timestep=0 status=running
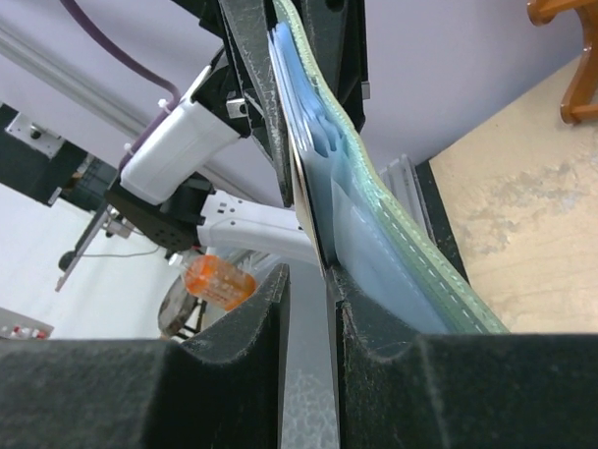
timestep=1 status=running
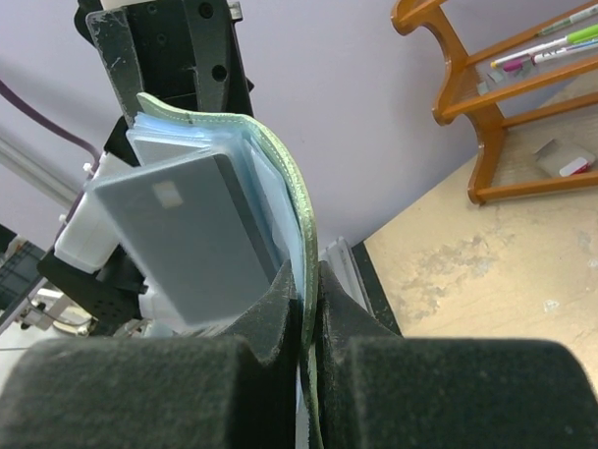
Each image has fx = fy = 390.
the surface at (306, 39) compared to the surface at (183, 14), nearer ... surface at (183, 14)
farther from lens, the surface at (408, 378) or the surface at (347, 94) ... surface at (347, 94)
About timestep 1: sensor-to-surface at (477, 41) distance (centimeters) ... 63.7
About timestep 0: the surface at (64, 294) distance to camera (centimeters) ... 260.5
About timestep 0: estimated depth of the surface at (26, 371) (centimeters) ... 3.4
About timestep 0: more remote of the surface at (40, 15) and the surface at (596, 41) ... surface at (40, 15)
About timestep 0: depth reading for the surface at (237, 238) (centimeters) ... 49.5
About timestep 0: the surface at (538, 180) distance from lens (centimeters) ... 50.7
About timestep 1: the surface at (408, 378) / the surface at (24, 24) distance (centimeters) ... 74.8
